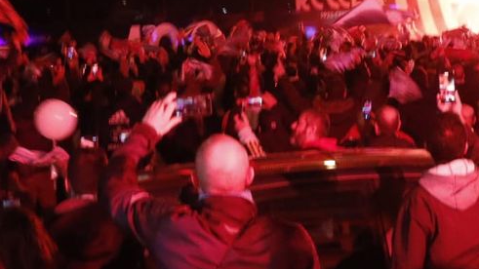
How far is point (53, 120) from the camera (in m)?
5.660
